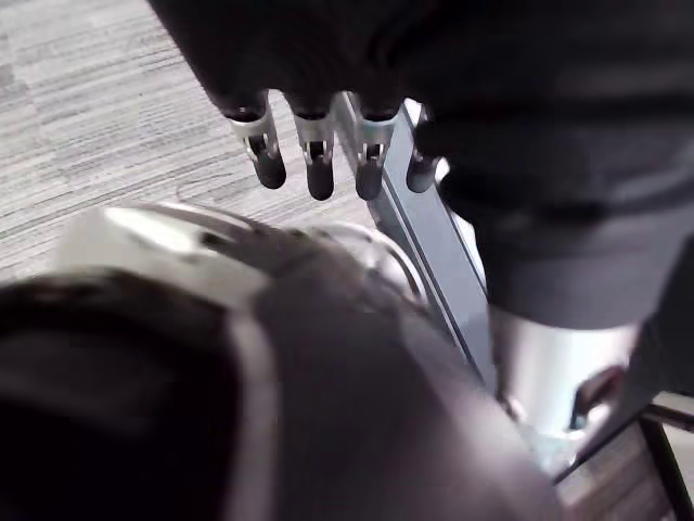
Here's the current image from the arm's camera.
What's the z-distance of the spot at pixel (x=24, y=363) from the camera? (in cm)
8.8 centimetres, roughly.
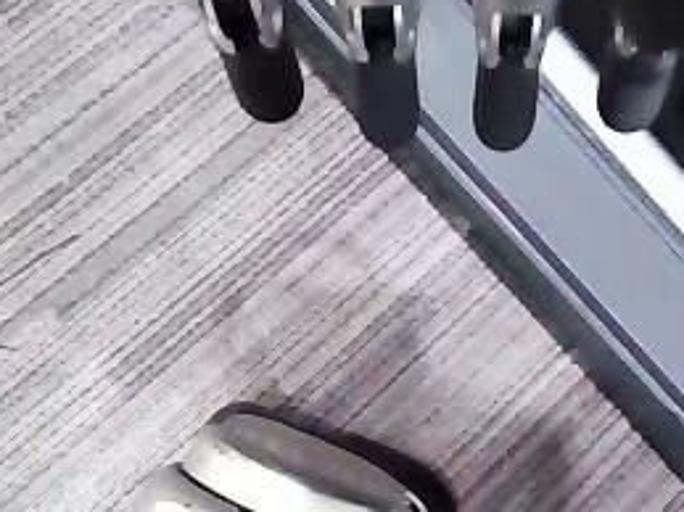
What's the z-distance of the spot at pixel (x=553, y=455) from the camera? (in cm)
56.1 centimetres, roughly.
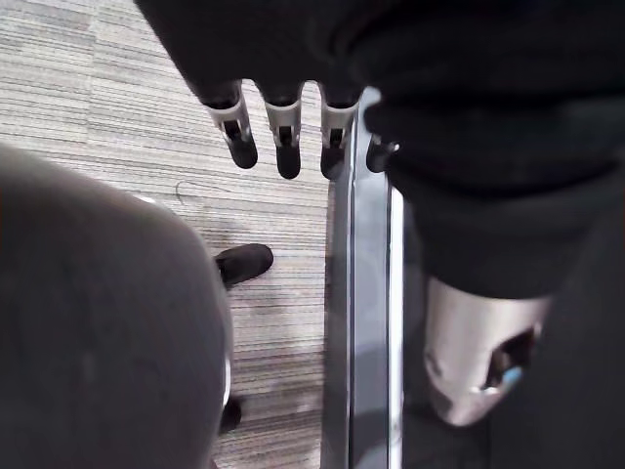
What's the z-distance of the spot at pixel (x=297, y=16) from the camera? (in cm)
6.1 centimetres, roughly.
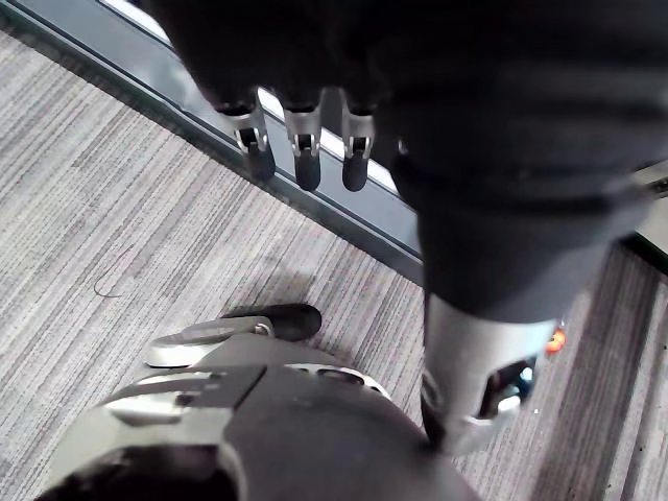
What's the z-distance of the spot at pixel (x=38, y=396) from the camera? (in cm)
46.6 centimetres, roughly.
